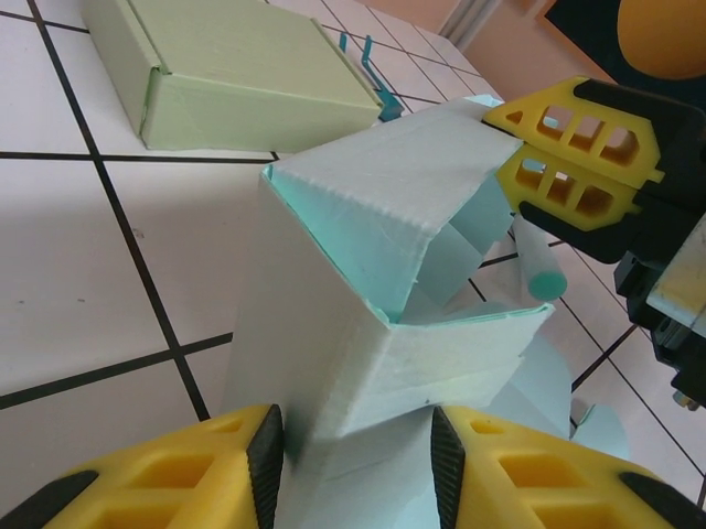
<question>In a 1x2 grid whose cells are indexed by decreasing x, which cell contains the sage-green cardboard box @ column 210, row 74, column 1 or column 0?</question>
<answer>column 1</answer>
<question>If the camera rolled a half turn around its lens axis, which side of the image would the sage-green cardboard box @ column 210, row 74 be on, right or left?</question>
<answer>right</answer>
